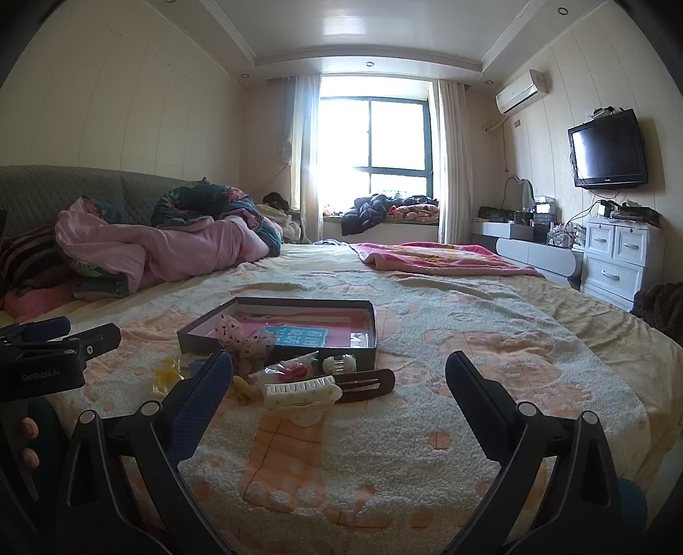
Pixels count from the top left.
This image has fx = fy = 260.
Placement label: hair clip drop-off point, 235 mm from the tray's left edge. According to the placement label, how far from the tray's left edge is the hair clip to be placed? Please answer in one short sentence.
The label specifies 235 mm from the tray's left edge.
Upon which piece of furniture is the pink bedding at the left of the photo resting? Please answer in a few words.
On the bed.
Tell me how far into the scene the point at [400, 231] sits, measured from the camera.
3.00 m.
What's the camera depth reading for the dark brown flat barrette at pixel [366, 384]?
0.27 m.
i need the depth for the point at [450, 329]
0.47 m.
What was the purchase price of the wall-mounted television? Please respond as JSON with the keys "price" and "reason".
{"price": null, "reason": "The price cannot be determined from the photo."}
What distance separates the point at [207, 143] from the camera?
2.20 m.
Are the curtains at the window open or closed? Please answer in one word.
Open
